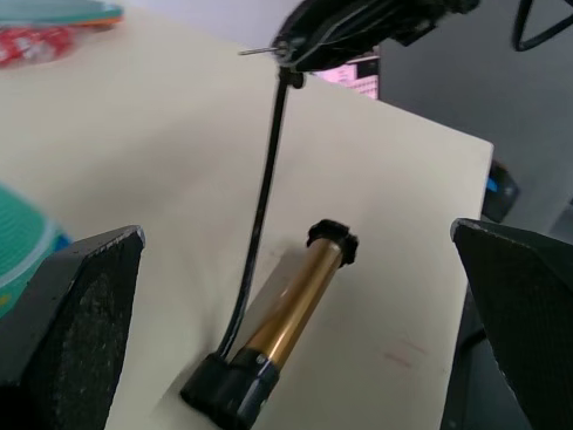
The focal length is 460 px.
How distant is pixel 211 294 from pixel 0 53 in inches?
17.26

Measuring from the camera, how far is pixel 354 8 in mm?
222

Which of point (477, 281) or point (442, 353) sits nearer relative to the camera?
point (477, 281)

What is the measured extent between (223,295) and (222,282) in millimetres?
12

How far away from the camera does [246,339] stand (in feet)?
1.019

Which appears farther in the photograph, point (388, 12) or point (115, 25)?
point (115, 25)

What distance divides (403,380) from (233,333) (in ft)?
0.389

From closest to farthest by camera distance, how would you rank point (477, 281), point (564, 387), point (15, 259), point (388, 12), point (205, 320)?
point (564, 387) → point (477, 281) → point (15, 259) → point (388, 12) → point (205, 320)

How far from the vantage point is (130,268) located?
3.62 inches

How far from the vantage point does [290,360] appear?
0.308 m

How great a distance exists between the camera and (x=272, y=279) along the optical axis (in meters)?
0.359

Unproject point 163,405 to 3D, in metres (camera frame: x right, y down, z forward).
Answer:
(-0.070, 0.109, 0.263)

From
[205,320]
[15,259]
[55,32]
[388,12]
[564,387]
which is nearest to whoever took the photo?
[564,387]

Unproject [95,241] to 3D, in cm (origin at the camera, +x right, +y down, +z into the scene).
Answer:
(-3.5, 0.5, 8.2)

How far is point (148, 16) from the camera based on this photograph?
2.597 ft

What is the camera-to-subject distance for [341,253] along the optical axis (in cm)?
36.6

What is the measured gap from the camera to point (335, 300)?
0.359 m

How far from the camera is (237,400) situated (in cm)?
25.6

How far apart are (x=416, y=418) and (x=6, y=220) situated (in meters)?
0.260

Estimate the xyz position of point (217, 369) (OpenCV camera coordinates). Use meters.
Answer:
(-0.040, 0.089, 0.269)

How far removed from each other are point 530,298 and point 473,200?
0.484 m

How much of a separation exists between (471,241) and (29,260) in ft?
0.565

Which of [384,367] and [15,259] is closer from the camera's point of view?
[15,259]
